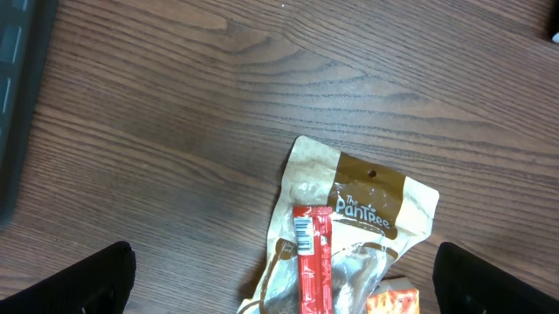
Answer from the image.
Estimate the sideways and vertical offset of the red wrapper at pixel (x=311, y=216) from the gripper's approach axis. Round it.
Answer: right by 0.03 meters, down by 0.08 meters
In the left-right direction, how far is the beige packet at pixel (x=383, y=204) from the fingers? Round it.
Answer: right by 0.09 meters
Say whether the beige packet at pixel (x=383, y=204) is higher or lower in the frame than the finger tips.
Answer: higher
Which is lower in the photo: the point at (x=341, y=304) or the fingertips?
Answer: the point at (x=341, y=304)
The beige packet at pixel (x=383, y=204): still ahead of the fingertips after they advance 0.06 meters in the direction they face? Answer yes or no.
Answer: yes
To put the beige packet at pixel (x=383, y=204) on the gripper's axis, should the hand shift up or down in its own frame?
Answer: down
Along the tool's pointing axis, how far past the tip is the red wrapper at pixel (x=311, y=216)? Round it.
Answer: about 0.13 meters
